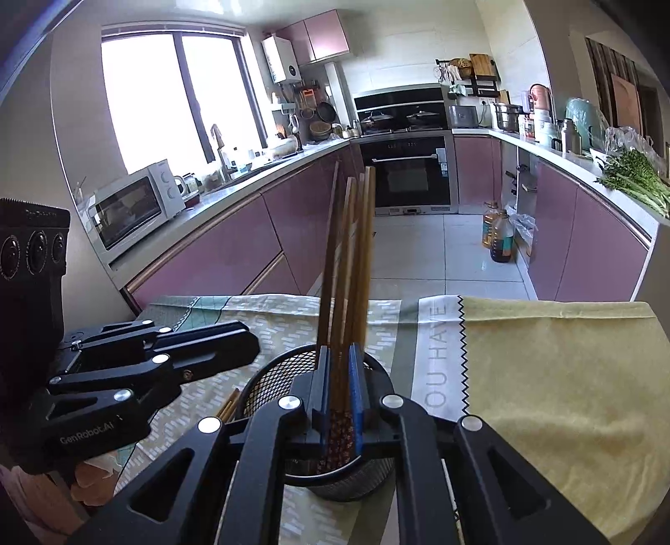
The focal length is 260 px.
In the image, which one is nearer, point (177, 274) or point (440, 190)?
point (177, 274)

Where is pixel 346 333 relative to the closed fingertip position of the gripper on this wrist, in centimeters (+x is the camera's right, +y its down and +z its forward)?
(0.4, -1.4, 0.5)

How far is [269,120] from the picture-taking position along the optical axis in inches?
74.59

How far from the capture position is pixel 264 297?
0.369 metres

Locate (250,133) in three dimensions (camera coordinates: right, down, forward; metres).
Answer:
(-0.767, -1.392, 1.878)

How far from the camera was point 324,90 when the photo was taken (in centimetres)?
215.8

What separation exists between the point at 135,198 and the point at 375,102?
7.584 ft

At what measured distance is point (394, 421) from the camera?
70mm

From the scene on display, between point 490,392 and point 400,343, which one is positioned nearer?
point 490,392

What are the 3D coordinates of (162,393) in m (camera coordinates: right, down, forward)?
(-0.070, 0.042, 0.080)

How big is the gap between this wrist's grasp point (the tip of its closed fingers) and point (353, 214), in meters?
0.080

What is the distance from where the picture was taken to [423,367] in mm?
230

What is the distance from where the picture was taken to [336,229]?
14.1 centimetres

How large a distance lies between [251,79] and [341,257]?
8.325 ft

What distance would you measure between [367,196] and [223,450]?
13.7cm

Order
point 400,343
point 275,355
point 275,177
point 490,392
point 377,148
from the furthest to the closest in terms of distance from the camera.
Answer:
point 377,148, point 275,177, point 275,355, point 400,343, point 490,392

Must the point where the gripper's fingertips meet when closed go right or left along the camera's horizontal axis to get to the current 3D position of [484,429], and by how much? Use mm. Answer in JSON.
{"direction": "right", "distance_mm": 43}

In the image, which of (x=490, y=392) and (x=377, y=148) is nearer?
(x=490, y=392)

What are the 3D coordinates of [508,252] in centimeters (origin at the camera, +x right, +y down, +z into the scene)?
(111.7, -24.7, 139.7)

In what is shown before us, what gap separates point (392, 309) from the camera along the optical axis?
30.1 centimetres

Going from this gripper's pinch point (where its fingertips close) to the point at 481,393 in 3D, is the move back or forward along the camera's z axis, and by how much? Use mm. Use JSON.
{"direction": "forward", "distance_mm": 58}

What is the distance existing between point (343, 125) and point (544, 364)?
278.9 cm

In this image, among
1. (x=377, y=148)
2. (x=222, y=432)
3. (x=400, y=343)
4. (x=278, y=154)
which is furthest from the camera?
(x=377, y=148)

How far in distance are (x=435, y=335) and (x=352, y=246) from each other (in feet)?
0.545

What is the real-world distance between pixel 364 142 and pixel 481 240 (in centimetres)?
128.9

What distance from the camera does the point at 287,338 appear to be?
0.308 m

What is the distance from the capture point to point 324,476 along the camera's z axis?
92 millimetres
